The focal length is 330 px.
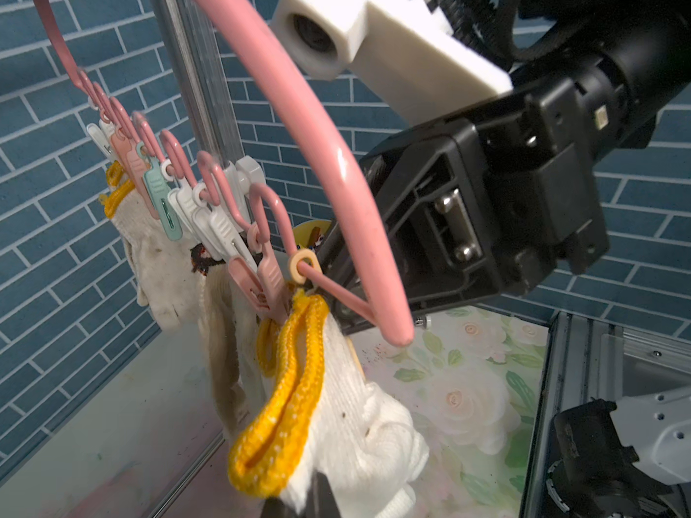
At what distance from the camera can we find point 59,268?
1.646ft

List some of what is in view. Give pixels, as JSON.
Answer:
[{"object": "loose glove", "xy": [346, 422]}, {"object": "hanger", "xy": [337, 164]}]

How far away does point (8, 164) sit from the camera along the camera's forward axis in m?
0.422

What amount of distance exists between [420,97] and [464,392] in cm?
51.7

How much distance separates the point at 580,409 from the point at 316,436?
43.3 centimetres

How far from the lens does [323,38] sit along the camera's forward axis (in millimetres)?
123

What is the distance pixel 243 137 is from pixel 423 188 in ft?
2.429

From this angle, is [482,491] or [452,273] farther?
[482,491]

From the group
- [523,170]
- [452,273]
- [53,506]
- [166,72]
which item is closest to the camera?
[523,170]

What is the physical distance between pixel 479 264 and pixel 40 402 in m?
0.737

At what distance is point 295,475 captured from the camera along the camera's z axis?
0.072 m

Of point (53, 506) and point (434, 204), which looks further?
point (53, 506)

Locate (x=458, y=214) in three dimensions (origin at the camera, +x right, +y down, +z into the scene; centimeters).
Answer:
(4.0, -1.4, 13.0)

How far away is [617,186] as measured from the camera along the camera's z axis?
53.0cm

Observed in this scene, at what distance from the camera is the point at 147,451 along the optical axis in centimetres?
47.6

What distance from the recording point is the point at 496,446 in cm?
49.3

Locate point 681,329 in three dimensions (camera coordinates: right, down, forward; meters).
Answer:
(0.522, 0.108, 0.600)

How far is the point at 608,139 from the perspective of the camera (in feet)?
0.507
